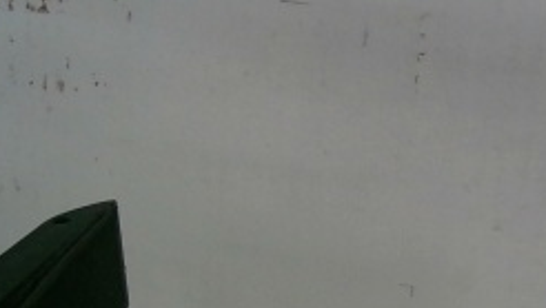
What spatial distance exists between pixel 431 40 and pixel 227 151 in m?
0.12

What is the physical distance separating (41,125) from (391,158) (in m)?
0.20

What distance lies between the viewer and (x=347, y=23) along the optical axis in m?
0.24

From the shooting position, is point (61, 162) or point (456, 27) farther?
point (61, 162)

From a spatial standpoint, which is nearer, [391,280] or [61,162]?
[391,280]

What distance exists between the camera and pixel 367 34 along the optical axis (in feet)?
0.77

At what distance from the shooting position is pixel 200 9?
256 millimetres

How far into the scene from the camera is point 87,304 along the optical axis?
8.0cm

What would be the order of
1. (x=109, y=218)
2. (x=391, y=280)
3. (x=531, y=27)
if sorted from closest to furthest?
(x=109, y=218)
(x=531, y=27)
(x=391, y=280)

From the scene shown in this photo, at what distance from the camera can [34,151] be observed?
288mm

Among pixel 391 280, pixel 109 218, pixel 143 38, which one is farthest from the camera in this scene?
pixel 143 38

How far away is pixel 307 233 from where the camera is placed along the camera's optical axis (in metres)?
0.25

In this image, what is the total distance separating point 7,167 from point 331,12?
0.686 ft

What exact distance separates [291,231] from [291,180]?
27mm

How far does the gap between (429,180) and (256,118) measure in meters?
0.09

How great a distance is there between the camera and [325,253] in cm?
25.0

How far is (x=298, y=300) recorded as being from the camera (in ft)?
0.84

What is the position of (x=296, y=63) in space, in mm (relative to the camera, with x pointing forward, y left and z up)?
(245, -12, 45)

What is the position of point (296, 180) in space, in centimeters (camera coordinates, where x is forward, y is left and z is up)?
(25.0, -1.2, -1.4)

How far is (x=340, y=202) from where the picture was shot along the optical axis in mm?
246

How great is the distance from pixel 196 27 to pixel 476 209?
0.553ft

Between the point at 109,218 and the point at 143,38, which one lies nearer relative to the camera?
the point at 109,218

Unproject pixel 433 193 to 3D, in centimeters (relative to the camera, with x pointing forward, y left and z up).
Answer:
(23.4, -8.0, -2.0)
